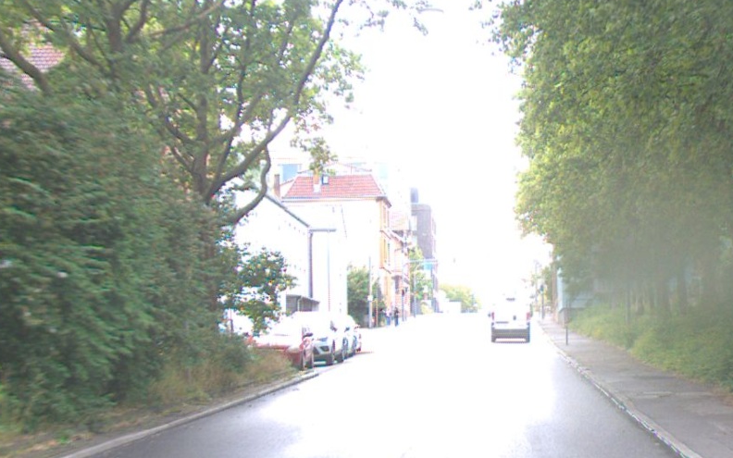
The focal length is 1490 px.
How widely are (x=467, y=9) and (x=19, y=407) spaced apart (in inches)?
773

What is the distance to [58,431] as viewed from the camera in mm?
17279

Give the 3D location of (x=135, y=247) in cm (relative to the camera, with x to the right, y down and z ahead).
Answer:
(-277, 22, 1860)

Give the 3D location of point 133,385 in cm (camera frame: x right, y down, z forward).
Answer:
(-325, 211, 2149)

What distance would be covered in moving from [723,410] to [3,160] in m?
11.2

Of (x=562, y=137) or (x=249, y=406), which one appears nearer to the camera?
(x=249, y=406)

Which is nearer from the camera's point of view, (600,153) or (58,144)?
(58,144)

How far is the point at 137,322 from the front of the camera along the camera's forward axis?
19052 millimetres

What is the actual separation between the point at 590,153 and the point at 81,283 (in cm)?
2052

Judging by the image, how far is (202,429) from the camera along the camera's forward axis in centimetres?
2063

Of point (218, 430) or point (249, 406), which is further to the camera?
point (249, 406)

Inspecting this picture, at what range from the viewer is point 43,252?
16645 millimetres

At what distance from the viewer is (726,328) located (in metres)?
34.5

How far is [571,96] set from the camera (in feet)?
114

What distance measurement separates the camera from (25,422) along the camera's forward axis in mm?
16721

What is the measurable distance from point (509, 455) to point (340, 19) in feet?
74.5

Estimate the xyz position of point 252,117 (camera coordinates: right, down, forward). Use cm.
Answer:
(-251, -238, 3414)

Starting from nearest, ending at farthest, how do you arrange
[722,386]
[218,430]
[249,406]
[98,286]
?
[98,286] → [218,430] → [249,406] → [722,386]

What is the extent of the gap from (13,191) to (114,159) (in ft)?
5.79

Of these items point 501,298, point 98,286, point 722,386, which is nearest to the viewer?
point 98,286

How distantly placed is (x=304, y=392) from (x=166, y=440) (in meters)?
10.8

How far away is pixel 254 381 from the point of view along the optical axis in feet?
98.0

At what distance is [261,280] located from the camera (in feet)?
120
